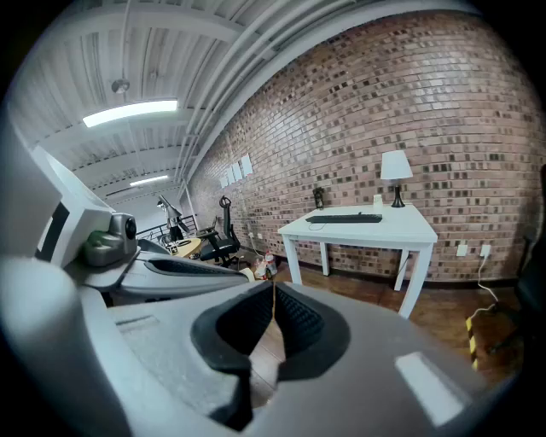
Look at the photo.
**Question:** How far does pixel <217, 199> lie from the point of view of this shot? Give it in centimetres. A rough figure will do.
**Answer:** About 291 centimetres

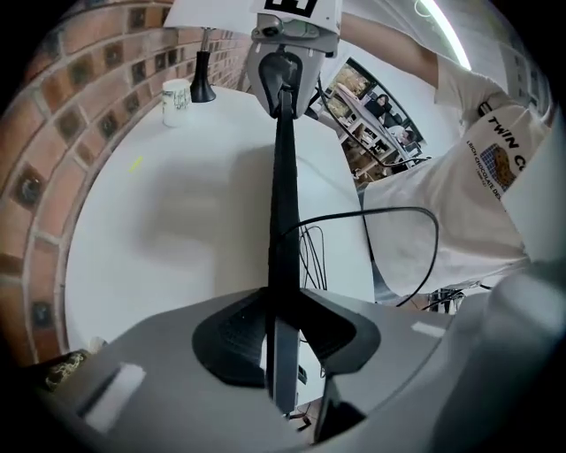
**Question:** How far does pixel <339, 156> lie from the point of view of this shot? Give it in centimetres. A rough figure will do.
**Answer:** About 41 centimetres

